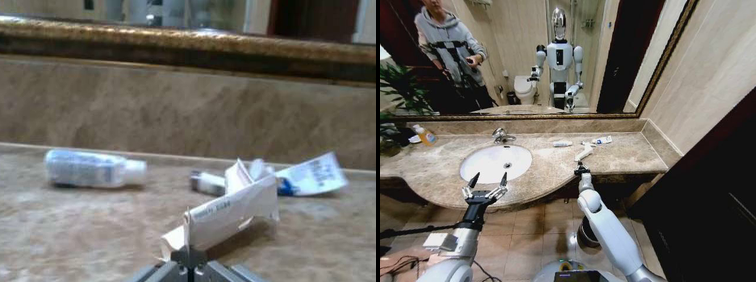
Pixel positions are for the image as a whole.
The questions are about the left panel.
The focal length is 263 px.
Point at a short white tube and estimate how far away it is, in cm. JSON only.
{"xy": [93, 168], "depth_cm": 36.1}
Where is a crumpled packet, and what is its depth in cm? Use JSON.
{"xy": [229, 206], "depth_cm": 26.3}
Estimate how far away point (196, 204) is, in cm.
36.2
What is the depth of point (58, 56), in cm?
47.9
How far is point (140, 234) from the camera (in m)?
0.290
